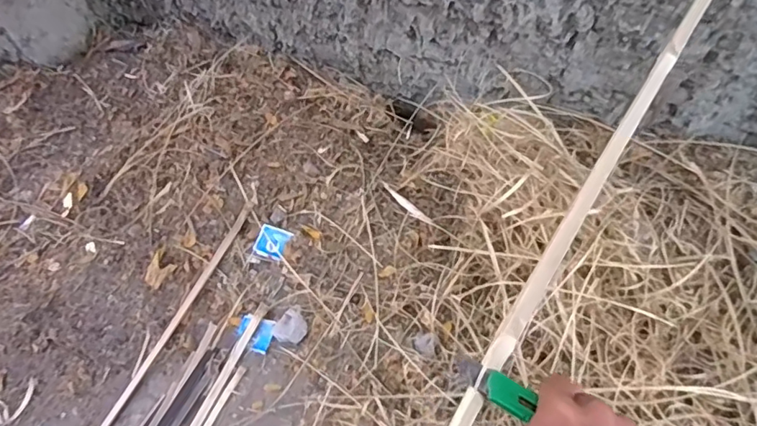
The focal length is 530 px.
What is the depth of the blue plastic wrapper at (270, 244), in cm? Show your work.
Opposite edges: (278, 227), (265, 258)
Physical span ≈ 6.2 cm
Apparent span = √((278 − 265)² + (258 − 227)²) = 34 px
Distance from the camera = focal length × physical span / apparent span = 530 × 6.2 / 34 = 96.6 cm
